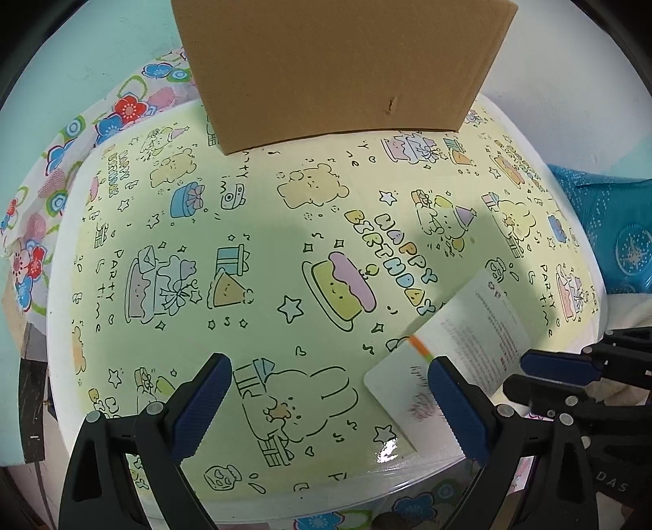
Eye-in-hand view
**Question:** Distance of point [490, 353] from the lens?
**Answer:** 13.1cm

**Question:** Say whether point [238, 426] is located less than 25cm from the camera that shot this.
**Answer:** yes

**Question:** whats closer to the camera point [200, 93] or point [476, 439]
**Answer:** point [476, 439]

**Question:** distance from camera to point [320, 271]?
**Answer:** 14.2cm

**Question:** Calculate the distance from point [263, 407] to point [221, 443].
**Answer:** 3.6cm

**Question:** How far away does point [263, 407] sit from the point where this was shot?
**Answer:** 11.8cm

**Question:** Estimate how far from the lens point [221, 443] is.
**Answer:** 11.0cm

